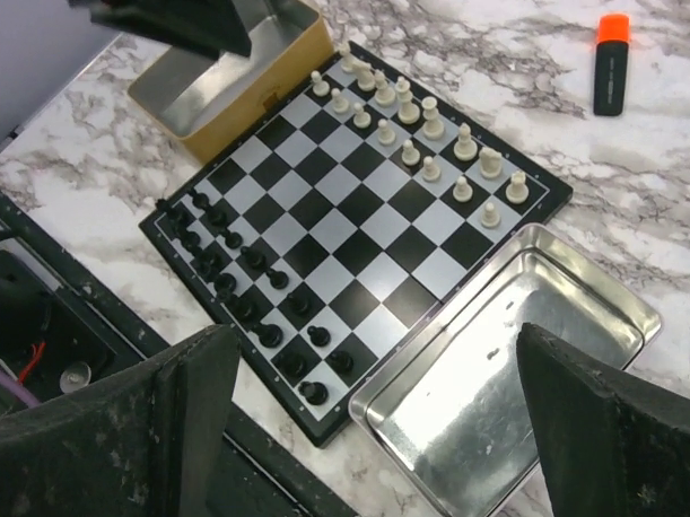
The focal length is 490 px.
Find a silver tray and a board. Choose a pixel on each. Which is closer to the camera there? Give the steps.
Silver tray: at (437, 406), depth ~ 36.1 cm
Board: at (311, 198), depth ~ 43.7 cm
Comparison: 36.1 < 43.7
Closer: silver tray
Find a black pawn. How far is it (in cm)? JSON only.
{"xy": [317, 333], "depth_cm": 38.0}
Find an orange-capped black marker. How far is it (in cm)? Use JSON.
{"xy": [610, 61], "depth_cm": 43.2}
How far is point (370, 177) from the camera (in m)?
0.43
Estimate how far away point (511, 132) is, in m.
0.44
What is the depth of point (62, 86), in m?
0.62
